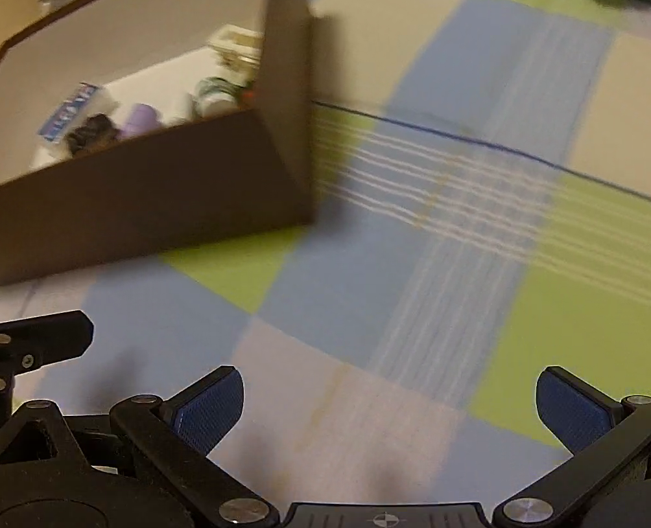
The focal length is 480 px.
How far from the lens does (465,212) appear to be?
0.986 feet

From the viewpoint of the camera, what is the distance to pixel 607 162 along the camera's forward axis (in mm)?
285

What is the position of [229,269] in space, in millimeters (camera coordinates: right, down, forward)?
(-66, 4, 331)

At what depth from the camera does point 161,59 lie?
0.471 m

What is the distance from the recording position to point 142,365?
1.033 ft

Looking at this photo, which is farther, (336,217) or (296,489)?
(336,217)

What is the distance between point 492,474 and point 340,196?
204 millimetres

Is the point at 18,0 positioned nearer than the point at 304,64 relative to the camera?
No

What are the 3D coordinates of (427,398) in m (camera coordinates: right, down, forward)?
(0.055, 0.074, 0.256)

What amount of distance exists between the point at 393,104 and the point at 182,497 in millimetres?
340

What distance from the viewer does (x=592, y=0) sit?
0.354 m

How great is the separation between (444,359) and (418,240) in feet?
0.259

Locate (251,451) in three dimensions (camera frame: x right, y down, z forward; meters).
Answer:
(-0.045, 0.110, 0.269)

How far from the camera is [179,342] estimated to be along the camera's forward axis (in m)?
0.316

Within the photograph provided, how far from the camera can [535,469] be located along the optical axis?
222 millimetres

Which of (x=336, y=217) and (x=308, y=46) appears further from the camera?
(x=308, y=46)

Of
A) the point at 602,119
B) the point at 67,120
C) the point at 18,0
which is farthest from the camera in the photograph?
the point at 18,0

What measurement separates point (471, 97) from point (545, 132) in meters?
0.064

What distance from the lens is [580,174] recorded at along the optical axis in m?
0.288

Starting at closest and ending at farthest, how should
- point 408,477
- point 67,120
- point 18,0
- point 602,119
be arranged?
1. point 408,477
2. point 602,119
3. point 67,120
4. point 18,0

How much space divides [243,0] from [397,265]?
1.003 feet

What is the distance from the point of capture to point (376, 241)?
310mm

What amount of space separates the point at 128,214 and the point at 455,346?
225 millimetres
